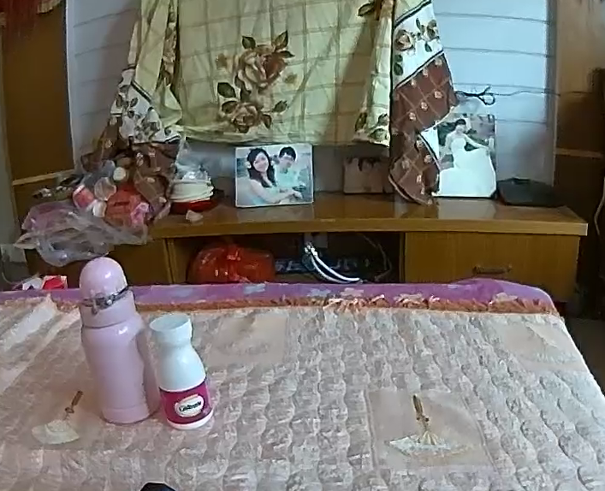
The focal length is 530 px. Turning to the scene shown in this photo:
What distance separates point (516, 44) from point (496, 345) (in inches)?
53.30

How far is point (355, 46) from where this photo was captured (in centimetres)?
155.4

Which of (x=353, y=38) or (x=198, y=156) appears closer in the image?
(x=353, y=38)

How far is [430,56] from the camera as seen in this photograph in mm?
1491

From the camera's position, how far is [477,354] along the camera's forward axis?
589mm

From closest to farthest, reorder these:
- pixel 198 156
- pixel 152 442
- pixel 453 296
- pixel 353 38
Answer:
1. pixel 152 442
2. pixel 453 296
3. pixel 353 38
4. pixel 198 156

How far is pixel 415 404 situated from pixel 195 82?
145.7cm

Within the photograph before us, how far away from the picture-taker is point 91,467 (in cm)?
43.7

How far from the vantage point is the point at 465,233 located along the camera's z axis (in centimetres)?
145.0

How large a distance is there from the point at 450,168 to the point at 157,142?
0.953 meters

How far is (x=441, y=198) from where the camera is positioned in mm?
1672

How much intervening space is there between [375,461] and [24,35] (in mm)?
2131

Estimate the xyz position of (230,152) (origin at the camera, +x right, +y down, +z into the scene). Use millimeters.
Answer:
(-244, -313, 1744)

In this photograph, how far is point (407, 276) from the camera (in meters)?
1.514

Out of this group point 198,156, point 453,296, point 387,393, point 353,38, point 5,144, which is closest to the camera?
point 387,393

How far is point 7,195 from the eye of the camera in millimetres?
2017

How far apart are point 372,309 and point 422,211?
858mm

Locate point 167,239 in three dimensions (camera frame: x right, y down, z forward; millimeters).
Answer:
(-413, -26, 1580)

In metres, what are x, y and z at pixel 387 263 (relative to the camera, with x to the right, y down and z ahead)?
(0.254, 0.052, 1.577)

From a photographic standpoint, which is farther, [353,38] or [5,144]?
[5,144]

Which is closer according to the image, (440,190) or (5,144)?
(440,190)

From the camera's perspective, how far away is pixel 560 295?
145.5 centimetres

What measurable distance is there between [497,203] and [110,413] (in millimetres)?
1404
